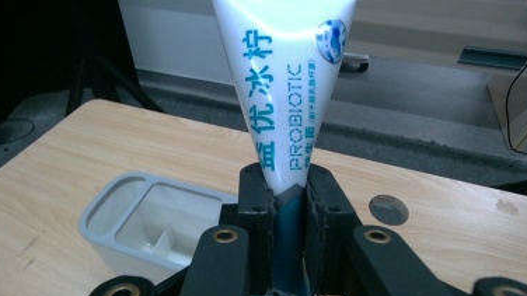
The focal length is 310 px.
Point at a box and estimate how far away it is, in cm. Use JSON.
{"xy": [96, 225], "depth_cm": 26.9}
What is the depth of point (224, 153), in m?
0.471
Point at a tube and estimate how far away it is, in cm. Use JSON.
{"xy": [289, 90], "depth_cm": 7.9}
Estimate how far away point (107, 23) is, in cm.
126.8
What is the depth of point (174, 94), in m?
1.659
